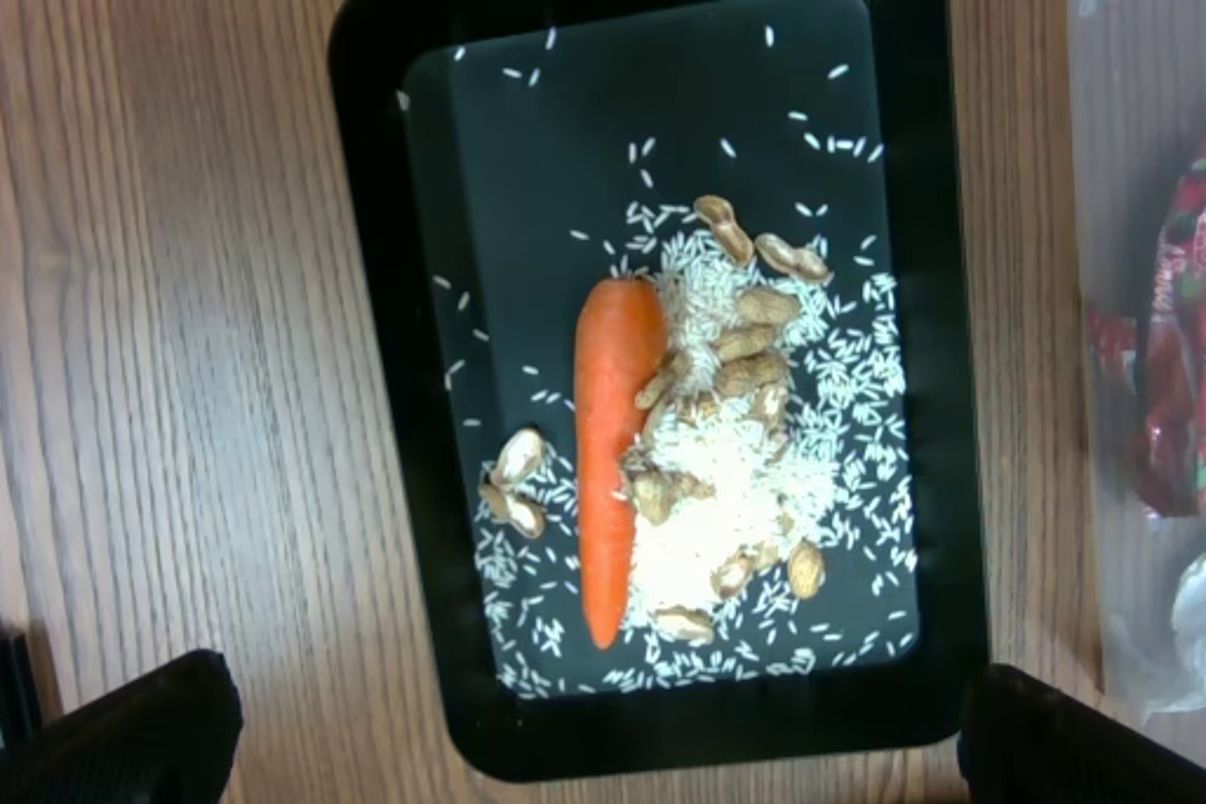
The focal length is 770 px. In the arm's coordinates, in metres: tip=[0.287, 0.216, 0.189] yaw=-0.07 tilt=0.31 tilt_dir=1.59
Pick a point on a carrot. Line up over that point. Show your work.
Carrot: pixel (614, 447)
Going straight down, the gripper lands at: (614, 453)
Offset right in the picture ≈ 0.000 m
Offset up in the picture ≈ 0.002 m
Picture right, in the arm's axes = (cos(yaw), sin(yaw)) = (cos(-0.07), sin(-0.07)) = (0.998, -0.070)
Picture up, in the arm's axes = (-sin(yaw), cos(yaw)) = (0.070, 0.998)
Move = offset right × picture right + offset up × picture up = 0.000 × (0.998, -0.070) + 0.002 × (0.070, 0.998) = (0.000, 0.002) m
New position = tip + move = (0.287, 0.216) + (0.000, 0.002) = (0.287, 0.218) m
Distance to move = √(0.000² + 0.002²) = 0.002 m
Lined up before the move (within 0.02 m)? 0.002 < 0.02, so yes
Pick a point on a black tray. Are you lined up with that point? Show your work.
Black tray: pixel (410, 353)
Going straight down, the gripper lands at: (614, 453)
Offset right in the picture ≈ -0.075 m
Offset up in the picture ≈ 0.033 m
Picture right, in the arm's axes = (cos(yaw), sin(yaw)) = (cos(-0.07), sin(-0.07)) = (0.998, -0.070)
Picture up, in the arm's axes = (-sin(yaw), cos(yaw)) = (0.070, 0.998)
Move = offset right × picture right + offset up × picture up = -0.075 × (0.998, -0.070) + 0.033 × (0.070, 0.998) = (-0.073, 0.038) m
New position = tip + move = (0.287, 0.216) + (-0.073, 0.038) = (0.214, 0.254) m
Distance to move = √((-0.073)² + 0.038²) = 0.082 m
Lined up (within 0.02 m)? 0.082 ≥ 0.02, so no
